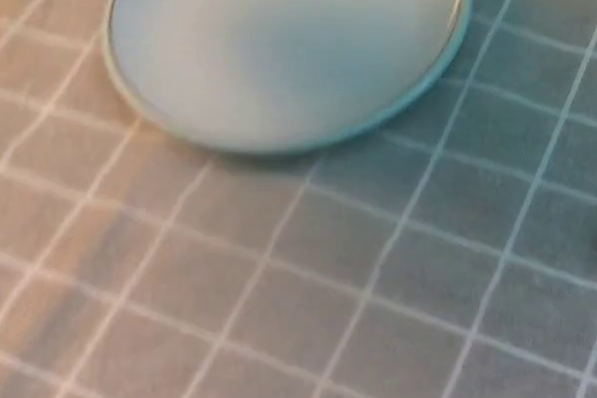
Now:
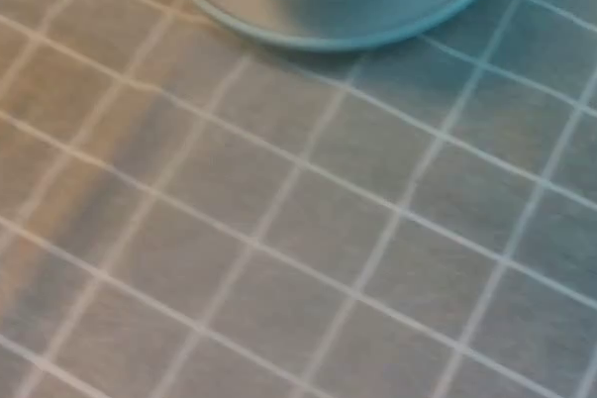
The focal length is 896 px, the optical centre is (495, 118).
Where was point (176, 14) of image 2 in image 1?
[134, 135]
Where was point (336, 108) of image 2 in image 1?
[297, 206]
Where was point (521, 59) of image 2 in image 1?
[475, 142]
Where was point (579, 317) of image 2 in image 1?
[550, 383]
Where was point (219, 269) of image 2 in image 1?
[185, 374]
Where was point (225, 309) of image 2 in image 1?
out of view
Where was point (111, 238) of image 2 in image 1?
[76, 353]
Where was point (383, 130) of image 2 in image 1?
[344, 221]
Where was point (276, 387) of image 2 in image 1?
out of view
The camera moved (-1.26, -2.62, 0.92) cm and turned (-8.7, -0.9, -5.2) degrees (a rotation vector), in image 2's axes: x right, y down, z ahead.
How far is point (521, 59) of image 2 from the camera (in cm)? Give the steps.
Match in image 1: (475, 142)
Lens distortion: small
With the camera's turn undone = (475, 142) rotated by (8.7, 0.9, 5.2) degrees = (493, 4)
Shift in y = 4 - 59 = -55 px
Pixels from centre = 4 - 118 = -114 px
Depth = (focal length · move down - pixels from centre · move ahead) / shift = (896 · (-2.62) - (-114) · 0.92) / (-55) = (-2347.52 - (-104.88)) / (-55) = -2242.64 / (-55) = 40.8 cm
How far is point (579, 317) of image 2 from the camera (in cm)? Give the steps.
Match in image 1: (550, 383)
Lens distortion: small
With the camera's turn undone = (550, 383) rotated by (8.7, 0.9, 5.2) degrees = (545, 245)
Shift in y = 245 - 317 = -72 px
Pixels from centre = 245 - 118 = 127 px
Depth = (focal length · move down - pixels from centre · move ahead) / shift = (896 · (-2.62) - 127 · 0.92) / (-72) = (-2347.52 - 116.84) / (-72) = -2464.36 / (-72) = 34.2 cm
